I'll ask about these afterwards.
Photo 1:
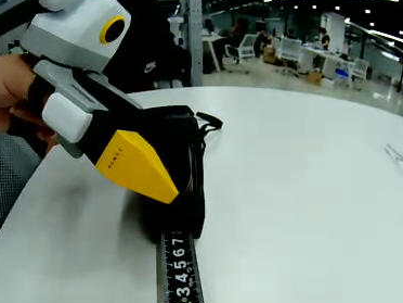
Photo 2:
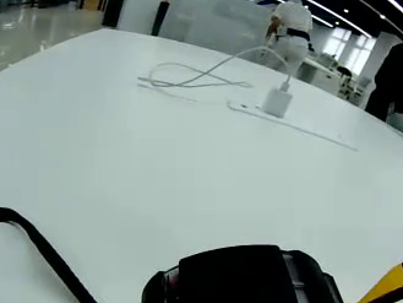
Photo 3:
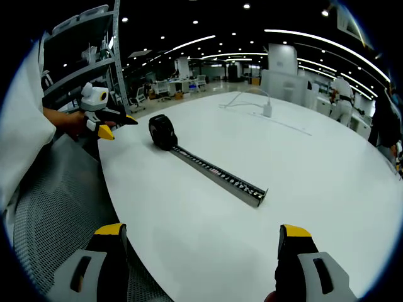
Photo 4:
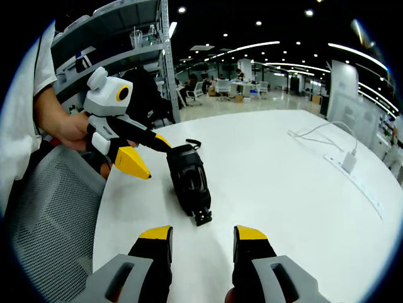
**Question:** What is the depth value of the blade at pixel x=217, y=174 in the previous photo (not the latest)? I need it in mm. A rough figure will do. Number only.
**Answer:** 240

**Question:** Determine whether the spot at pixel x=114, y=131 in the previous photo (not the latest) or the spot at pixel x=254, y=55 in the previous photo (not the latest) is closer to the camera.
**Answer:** spot at pixel x=114, y=131 in the previous photo (not the latest)

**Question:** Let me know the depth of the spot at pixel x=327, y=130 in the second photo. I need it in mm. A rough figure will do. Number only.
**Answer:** 549

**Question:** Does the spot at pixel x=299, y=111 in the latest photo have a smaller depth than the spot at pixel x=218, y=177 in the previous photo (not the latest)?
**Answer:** No

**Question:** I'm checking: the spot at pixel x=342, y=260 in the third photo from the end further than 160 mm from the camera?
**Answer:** Yes

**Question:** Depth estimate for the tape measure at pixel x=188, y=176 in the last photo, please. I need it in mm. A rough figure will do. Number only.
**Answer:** 174

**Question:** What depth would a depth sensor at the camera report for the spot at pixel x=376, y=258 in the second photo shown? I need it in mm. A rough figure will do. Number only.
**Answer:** 220

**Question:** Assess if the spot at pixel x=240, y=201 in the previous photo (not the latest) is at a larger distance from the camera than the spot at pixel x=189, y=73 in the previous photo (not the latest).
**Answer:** No

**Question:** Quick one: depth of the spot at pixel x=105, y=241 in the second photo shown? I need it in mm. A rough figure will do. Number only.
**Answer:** 168

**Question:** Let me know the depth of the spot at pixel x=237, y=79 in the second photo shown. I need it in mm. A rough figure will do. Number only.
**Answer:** 671

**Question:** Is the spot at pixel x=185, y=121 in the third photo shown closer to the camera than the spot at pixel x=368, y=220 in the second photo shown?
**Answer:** No

